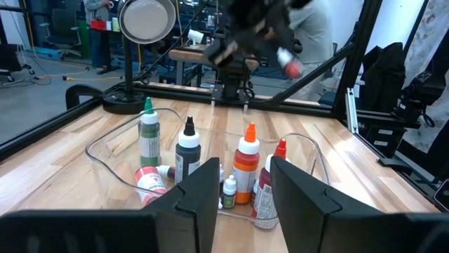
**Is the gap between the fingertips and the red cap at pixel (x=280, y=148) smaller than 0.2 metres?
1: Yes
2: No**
1

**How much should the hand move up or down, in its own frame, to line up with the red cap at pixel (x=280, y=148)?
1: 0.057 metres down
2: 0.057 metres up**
1

